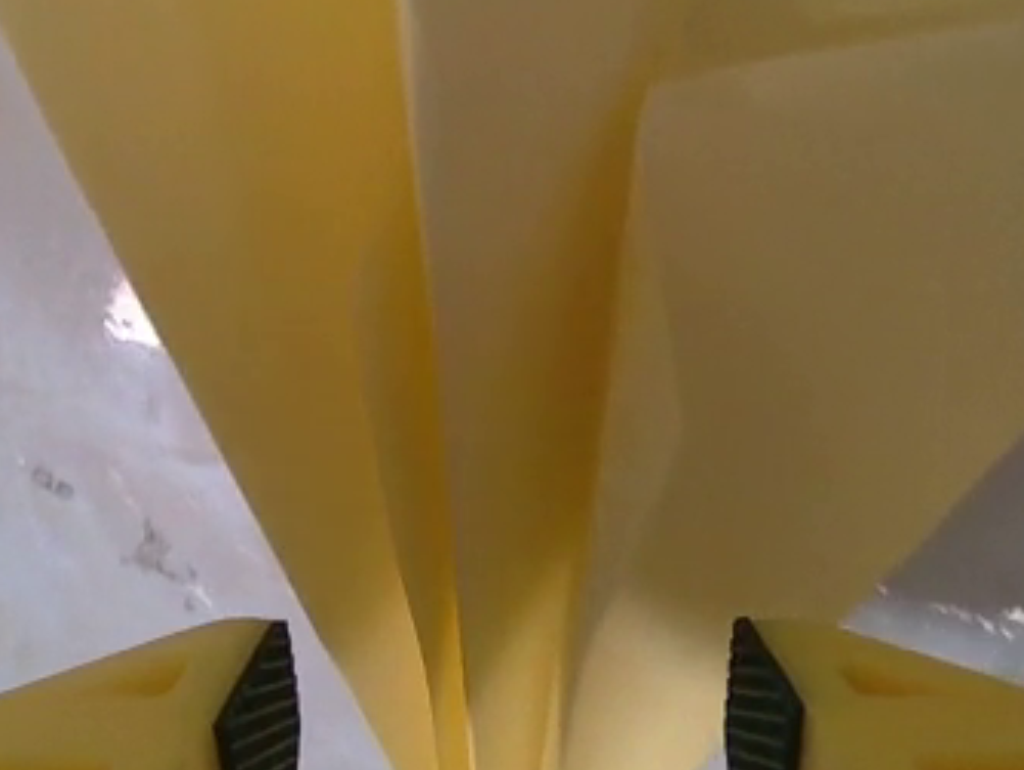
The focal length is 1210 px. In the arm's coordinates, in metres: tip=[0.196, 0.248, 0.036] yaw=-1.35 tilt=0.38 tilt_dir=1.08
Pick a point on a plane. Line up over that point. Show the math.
Plane: pixel (541, 84)
Where the gripper would land: (581, 543)
Offset right in the image ≈ -0.005 m
Offset up in the image ≈ 0.043 m
Image right, in the arm's axes = (cos(yaw), sin(yaw)) = (cos(-1.35), sin(-1.35)) = (0.219, -0.976)
Image up, in the arm's axes = (-sin(yaw), cos(yaw)) = (0.976, 0.219)
Move = offset right × image right + offset up × image up = -0.005 × (0.219, -0.976) + 0.043 × (0.976, 0.219) = (0.041, 0.014) m
Target = tip + move = (0.196, 0.248) + (0.041, 0.014) = (0.237, 0.262) m
Distance to move = √(0.041² + 0.014²) = 0.043 m
Lined up before the move (within 0.02 m)? 0.043 ≥ 0.02, so no
